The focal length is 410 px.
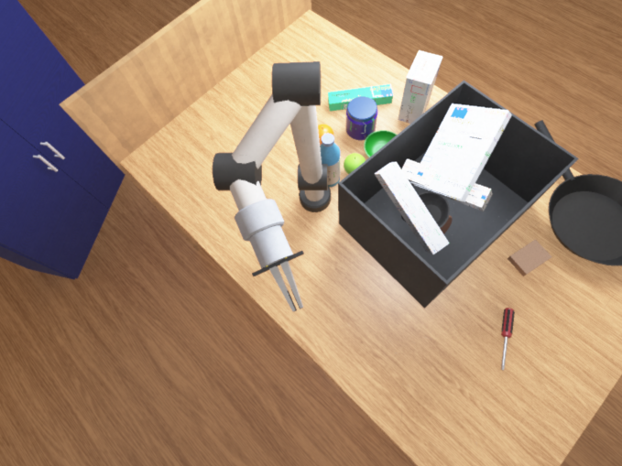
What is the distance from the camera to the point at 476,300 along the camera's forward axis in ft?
3.22

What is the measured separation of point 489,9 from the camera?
7.760 ft

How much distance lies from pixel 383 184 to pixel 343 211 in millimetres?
157

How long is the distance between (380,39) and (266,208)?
2.06 meters

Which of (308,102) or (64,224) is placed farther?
(64,224)

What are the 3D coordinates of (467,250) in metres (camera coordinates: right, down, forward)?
(0.388, 0.042, 1.026)

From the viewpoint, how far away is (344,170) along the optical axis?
1.14 m

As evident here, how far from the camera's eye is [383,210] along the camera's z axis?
108.2 cm

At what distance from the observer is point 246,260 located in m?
1.05

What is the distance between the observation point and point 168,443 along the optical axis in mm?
1608

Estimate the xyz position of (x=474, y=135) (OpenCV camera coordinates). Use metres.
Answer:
(0.342, -0.205, 0.861)

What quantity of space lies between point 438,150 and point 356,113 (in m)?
0.27

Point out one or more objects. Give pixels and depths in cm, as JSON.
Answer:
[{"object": "box", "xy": [373, 92], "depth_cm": 119.1}, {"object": "bottle", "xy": [331, 158], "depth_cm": 99.4}, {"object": "jar", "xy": [361, 117], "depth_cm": 108.3}]

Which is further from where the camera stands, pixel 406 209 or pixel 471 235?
pixel 471 235

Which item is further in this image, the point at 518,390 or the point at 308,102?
the point at 518,390

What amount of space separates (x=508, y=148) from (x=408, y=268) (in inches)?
15.65

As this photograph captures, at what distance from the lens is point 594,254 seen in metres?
1.00

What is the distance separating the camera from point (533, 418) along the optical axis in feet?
2.90
